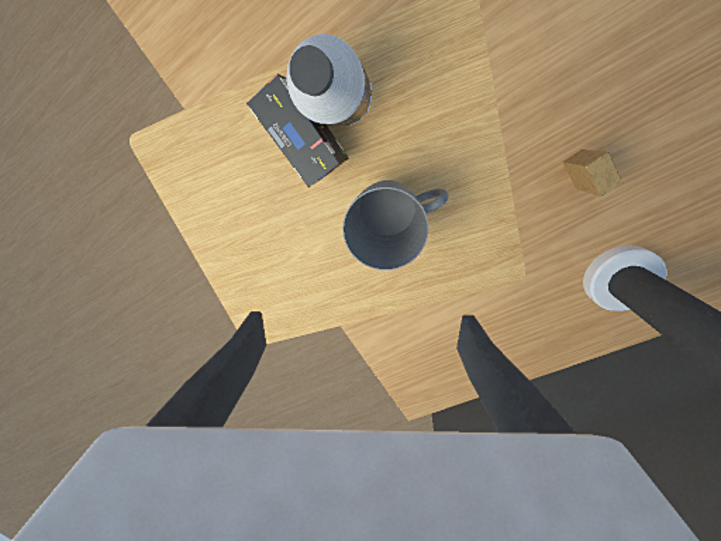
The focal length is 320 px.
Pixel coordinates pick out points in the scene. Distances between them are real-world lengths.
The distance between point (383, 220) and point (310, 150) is 0.141 metres.
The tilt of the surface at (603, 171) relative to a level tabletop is 0°.
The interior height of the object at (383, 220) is 0.101 metres.
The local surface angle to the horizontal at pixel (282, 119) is 0°.
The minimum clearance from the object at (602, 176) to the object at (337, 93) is 0.242 metres.
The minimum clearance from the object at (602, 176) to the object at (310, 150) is 0.260 metres.
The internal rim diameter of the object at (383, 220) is 0.088 metres.
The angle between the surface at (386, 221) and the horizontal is 0°.
